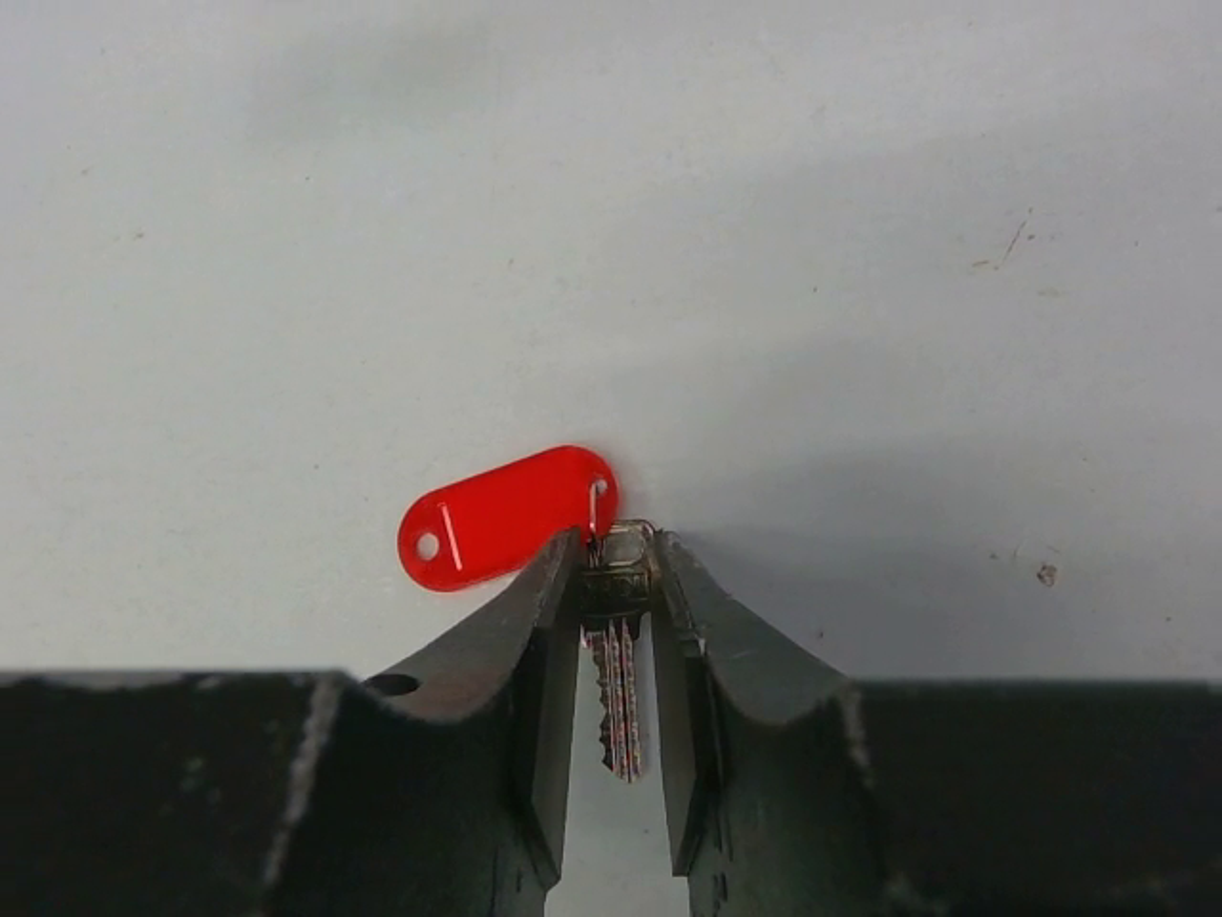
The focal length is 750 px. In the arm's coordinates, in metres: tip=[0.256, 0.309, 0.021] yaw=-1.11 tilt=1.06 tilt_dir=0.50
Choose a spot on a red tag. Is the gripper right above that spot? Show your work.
Red tag: at (468, 533)
Spot straight below the gripper: (614, 548)
Offset right in the picture ≈ -0.031 m
Offset up in the picture ≈ 0.003 m
Picture right, in the arm's axes = (cos(yaw), sin(yaw)) = (cos(-1.11), sin(-1.11)) = (0.445, -0.896)
Picture up, in the arm's axes = (-sin(yaw), cos(yaw)) = (0.896, 0.445)
Move = offset right * picture right + offset up * picture up = -0.031 * (0.445, -0.896) + 0.003 * (0.896, 0.445) = (-0.011, 0.029) m
Target = tip + move = (0.256, 0.309) + (-0.011, 0.029) = (0.245, 0.338) m
Distance to move = sqrt((-0.011)^2 + 0.029^2) = 0.031 m
Lined up (within 0.02 m)? 0.031 >= 0.02, so no
